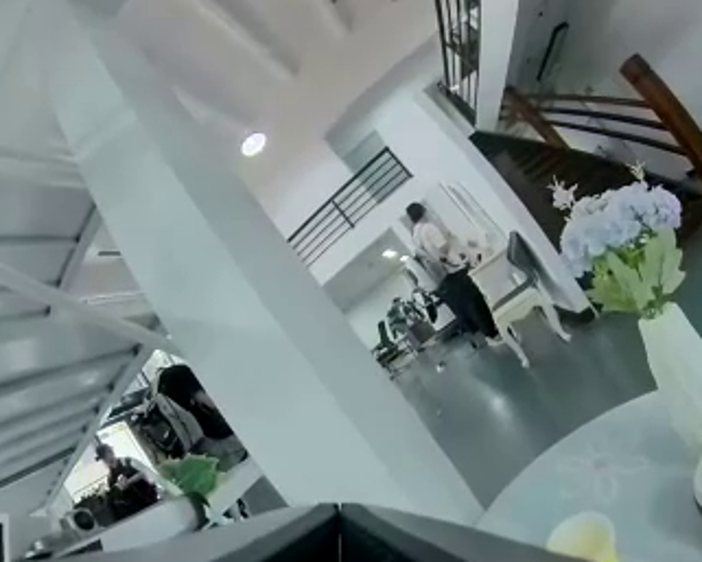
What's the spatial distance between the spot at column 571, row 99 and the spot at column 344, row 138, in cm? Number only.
384.4

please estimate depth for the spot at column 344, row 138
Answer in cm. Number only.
589.4

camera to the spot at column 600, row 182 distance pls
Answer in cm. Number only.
268.2

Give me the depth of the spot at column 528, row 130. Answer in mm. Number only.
4022

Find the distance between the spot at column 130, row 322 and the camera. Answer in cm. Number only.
54.8

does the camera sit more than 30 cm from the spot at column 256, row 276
Yep

